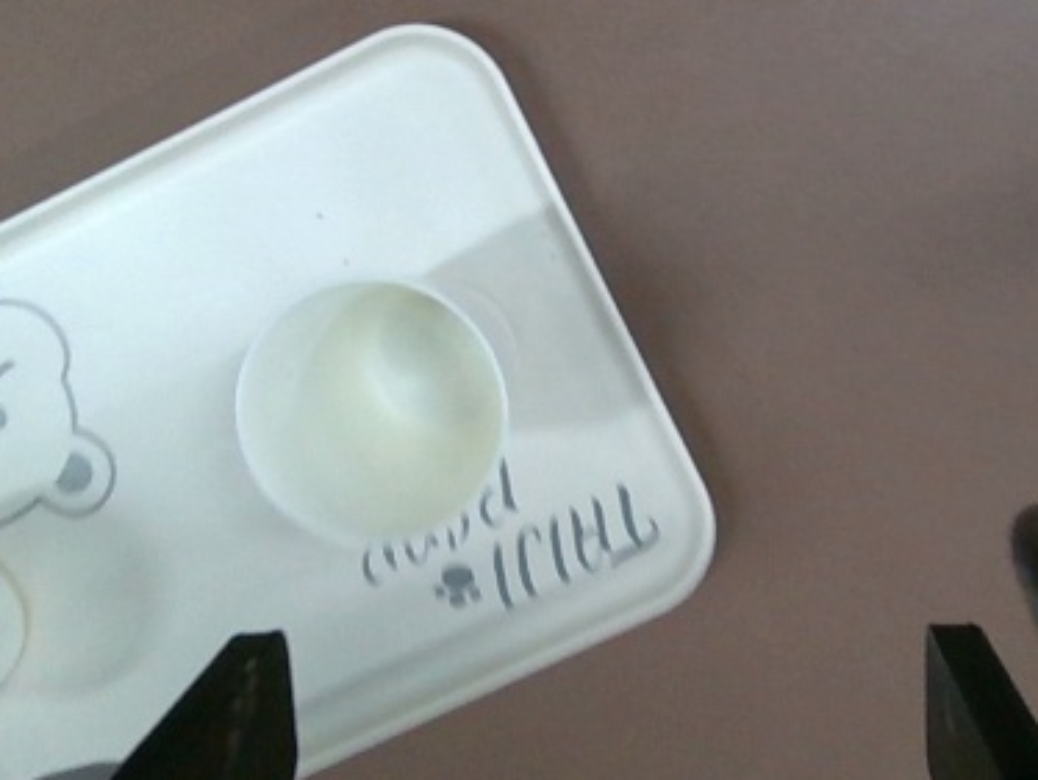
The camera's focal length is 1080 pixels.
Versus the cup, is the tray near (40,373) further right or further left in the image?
left
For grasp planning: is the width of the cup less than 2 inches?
no
